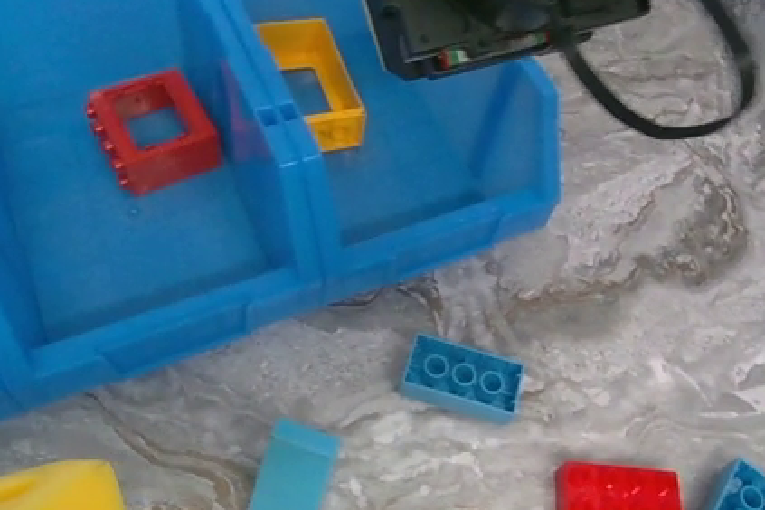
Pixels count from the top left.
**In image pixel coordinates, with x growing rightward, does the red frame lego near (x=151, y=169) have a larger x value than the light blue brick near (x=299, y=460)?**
No.

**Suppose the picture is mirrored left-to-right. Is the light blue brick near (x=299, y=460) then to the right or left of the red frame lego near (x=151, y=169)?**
Left.

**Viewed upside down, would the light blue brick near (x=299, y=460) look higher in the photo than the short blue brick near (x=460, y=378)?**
Yes.

